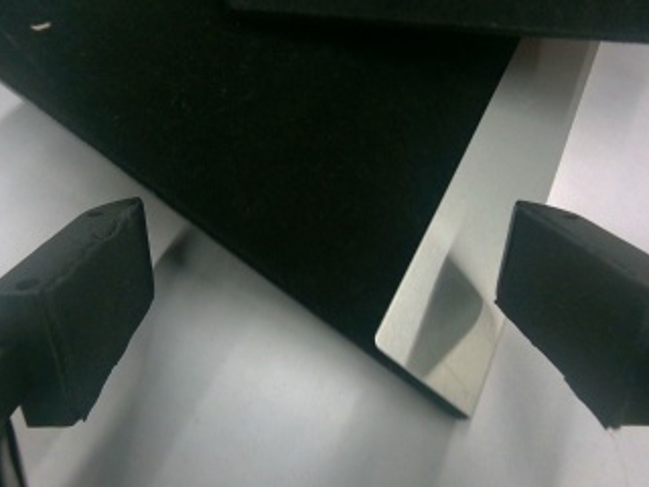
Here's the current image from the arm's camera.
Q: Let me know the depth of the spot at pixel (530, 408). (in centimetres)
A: 10.5cm
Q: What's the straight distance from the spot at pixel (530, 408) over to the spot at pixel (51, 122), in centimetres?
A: 13.9cm
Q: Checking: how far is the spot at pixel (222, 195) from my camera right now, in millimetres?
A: 103mm
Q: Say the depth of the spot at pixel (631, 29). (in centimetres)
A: 11.8cm
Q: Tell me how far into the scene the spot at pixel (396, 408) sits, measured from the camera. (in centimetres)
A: 9.9cm
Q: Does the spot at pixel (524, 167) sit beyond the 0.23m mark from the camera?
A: no
